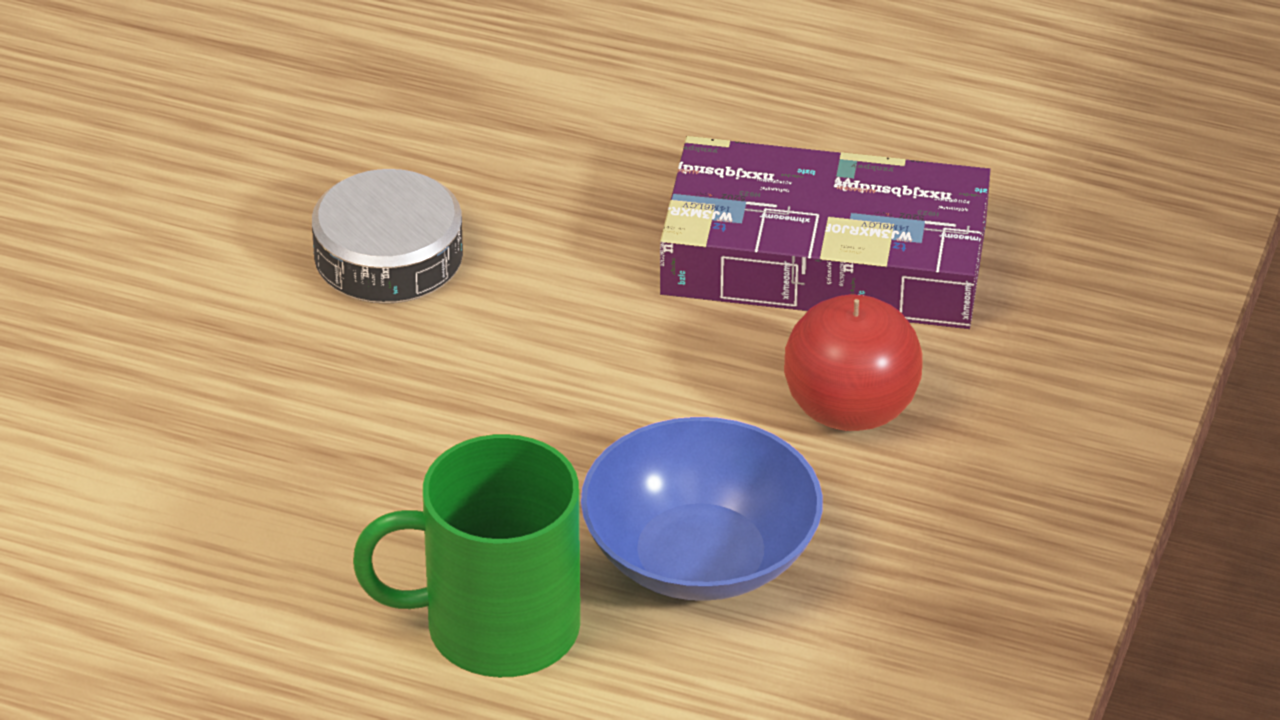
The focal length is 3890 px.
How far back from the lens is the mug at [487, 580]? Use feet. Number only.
6.4
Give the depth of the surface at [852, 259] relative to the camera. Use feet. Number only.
7.1
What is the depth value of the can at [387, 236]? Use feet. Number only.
7.2
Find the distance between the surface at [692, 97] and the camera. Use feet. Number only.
7.7
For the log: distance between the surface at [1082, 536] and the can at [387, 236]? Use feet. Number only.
1.4
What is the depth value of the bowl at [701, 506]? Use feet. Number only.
6.8
